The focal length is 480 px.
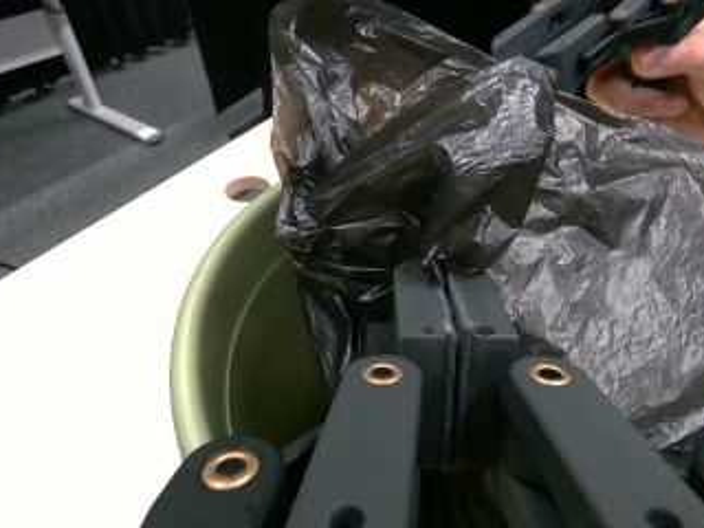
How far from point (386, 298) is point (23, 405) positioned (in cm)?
34.9

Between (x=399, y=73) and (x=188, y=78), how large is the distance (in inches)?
90.47

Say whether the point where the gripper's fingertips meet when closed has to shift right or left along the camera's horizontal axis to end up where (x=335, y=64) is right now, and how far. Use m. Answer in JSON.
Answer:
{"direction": "left", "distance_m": 0.025}

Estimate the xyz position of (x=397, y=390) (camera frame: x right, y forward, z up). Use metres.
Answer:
(0.006, 0.066, -0.017)

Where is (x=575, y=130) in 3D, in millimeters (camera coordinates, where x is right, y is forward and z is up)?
(78, 160, 47)

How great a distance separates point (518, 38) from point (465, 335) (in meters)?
0.22

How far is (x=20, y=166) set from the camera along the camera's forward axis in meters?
1.69

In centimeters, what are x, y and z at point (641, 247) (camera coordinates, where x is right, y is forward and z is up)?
(8.6, 13.4, 0.5)

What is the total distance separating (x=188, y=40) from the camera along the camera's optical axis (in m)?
2.48

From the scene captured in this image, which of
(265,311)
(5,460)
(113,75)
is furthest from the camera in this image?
(113,75)

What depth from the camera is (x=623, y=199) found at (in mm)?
144

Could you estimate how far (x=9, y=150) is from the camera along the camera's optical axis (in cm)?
175.9

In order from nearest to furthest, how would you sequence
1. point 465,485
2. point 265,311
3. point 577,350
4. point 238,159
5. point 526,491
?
point 526,491 < point 465,485 < point 577,350 < point 265,311 < point 238,159

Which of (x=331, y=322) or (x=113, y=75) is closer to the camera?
(x=331, y=322)

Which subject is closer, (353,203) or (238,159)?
(353,203)

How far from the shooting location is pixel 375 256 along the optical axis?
0.378 ft

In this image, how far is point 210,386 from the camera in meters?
0.15

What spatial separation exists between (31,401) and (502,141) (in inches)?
15.27

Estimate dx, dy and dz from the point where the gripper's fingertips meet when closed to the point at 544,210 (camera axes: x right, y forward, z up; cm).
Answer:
(3.8, 2.8, 2.3)

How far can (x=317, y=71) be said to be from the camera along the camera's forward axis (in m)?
0.14

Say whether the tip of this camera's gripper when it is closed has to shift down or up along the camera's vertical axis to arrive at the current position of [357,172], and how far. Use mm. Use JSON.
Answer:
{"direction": "up", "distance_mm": 26}

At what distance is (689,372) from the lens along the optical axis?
0.351 feet

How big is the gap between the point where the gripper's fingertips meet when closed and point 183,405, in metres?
0.08

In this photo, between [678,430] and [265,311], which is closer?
[678,430]

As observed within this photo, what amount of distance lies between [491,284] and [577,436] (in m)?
0.04

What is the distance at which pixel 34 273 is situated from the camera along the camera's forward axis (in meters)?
0.45

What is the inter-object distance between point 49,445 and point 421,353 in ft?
1.14
